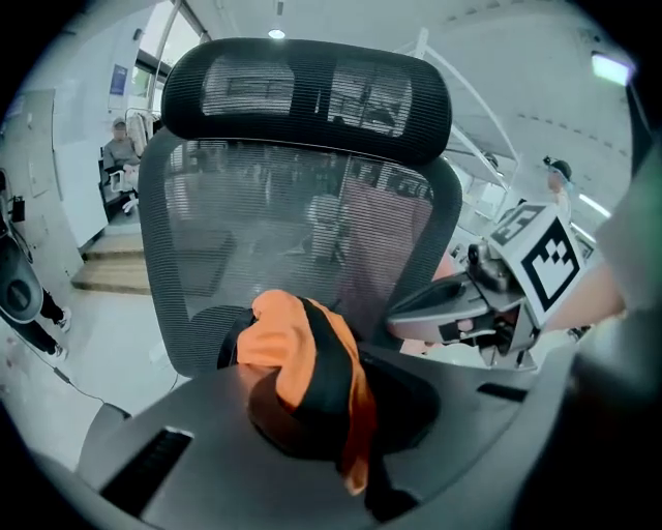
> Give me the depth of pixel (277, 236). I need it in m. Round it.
Seen from the camera, pixel (277, 236) lies at a depth of 0.21 m.
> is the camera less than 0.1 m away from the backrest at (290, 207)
No
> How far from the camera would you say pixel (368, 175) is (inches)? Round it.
In this image, the depth of pixel (368, 175) is roughly 8 in.
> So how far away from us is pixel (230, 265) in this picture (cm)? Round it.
The z-distance from the camera to pixel (230, 265) is 20 cm.
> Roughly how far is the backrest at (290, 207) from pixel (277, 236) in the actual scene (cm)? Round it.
Measured in 3D, the distance from the backrest at (290, 207) to pixel (277, 236) is 4 cm.
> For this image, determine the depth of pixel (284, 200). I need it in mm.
From the viewpoint of this photo, pixel (284, 200) is 199 mm away.
